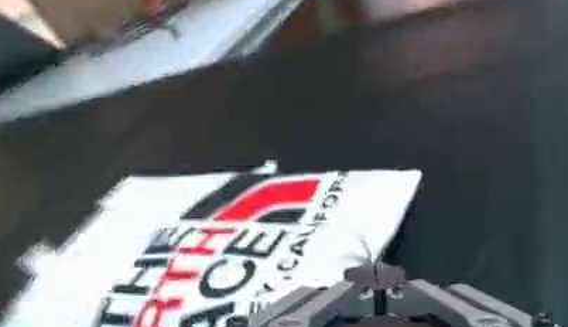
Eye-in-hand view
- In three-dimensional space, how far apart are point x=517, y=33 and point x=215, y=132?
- Straight line: 33.1 cm.
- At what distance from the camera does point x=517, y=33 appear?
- It's about 37.4 cm away.
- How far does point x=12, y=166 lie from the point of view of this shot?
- Depth: 83.8 cm.
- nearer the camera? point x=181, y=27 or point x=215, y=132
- Point x=215, y=132 is in front.
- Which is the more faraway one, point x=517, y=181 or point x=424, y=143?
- It would be point x=424, y=143.
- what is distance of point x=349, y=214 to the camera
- The camera is 28.9 cm from point x=349, y=214.
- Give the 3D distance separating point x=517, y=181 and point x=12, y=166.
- 82.8 cm or so.
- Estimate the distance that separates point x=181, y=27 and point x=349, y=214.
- Looks like 97.7 cm.
